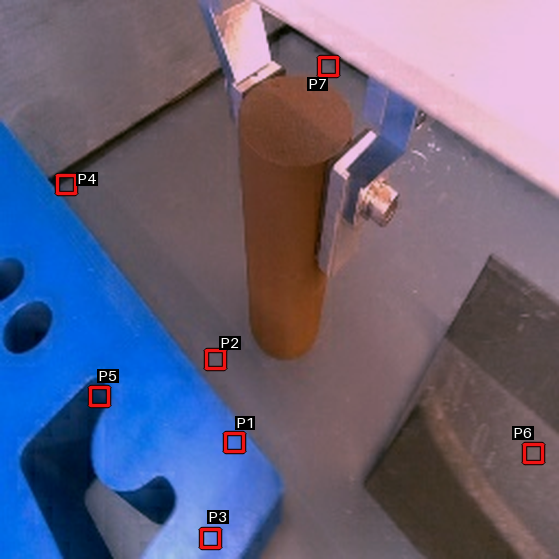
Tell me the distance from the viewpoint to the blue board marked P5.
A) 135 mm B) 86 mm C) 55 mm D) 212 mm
A) 135 mm
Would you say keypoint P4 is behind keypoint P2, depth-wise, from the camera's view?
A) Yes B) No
A) Yes
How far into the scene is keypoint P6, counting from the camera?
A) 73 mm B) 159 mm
B) 159 mm
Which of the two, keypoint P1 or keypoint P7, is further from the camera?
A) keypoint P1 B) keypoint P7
B) keypoint P7
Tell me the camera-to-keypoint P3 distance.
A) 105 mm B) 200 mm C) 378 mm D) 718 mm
A) 105 mm
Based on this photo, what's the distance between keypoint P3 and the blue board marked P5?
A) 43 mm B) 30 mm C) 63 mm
C) 63 mm
